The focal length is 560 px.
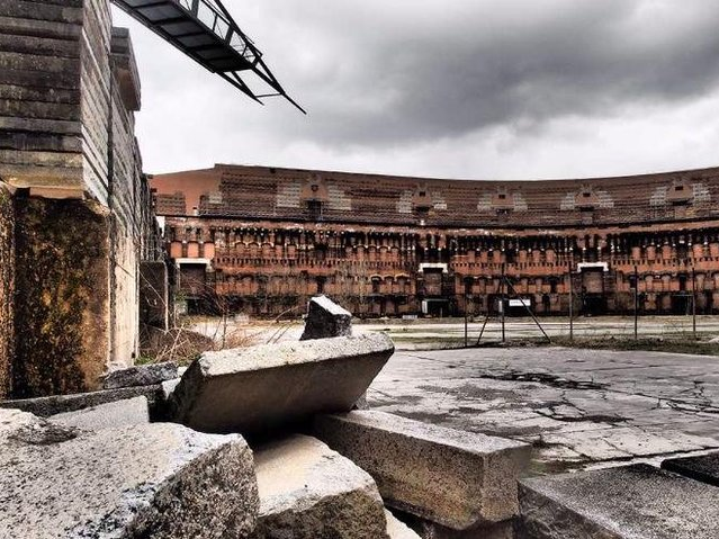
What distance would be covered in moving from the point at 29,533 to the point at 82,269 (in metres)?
3.24

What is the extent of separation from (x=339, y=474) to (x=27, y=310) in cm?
286

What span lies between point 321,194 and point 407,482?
3749 centimetres

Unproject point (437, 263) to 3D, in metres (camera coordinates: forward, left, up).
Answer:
(37.19, -5.17, 0.37)

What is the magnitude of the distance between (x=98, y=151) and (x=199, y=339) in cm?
324

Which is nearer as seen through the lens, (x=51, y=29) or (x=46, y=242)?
(x=46, y=242)

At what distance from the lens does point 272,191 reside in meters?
38.2

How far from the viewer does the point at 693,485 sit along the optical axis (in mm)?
1854

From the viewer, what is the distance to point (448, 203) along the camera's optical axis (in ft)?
138

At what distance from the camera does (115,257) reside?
477cm

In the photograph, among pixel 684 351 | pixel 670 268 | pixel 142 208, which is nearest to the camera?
pixel 684 351

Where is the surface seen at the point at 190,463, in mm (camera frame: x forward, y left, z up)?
(1227, 368, -422)

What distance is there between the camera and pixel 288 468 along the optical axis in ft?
6.61

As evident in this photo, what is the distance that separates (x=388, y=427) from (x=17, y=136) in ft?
13.1

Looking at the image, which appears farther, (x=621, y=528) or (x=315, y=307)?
(x=315, y=307)

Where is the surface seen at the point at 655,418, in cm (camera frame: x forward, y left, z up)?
(396, -211, -106)

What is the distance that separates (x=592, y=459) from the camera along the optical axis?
2.91 metres

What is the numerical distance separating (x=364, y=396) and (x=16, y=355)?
2.35 metres

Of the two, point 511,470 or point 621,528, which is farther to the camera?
point 511,470

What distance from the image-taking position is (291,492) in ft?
5.87

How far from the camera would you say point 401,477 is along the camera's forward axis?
2392mm

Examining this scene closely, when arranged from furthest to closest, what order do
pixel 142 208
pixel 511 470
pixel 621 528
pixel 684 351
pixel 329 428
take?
pixel 142 208 > pixel 684 351 > pixel 329 428 > pixel 511 470 > pixel 621 528

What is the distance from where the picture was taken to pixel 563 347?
36.0ft
